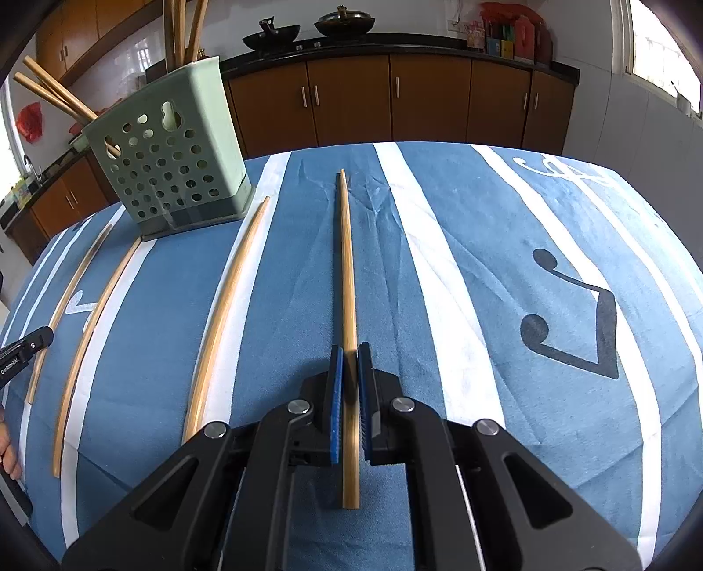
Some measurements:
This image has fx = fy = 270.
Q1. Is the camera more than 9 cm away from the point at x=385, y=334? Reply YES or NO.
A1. YES

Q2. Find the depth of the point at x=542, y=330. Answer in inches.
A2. The point at x=542, y=330 sits about 5.0 in away.

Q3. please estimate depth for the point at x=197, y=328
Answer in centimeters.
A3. 14.8 cm from the camera.

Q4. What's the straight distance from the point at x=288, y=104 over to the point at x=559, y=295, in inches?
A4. Approximately 51.8 in.

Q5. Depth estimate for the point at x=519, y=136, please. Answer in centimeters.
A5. 115.6 cm from the camera.

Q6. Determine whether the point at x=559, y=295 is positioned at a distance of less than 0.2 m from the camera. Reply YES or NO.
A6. YES

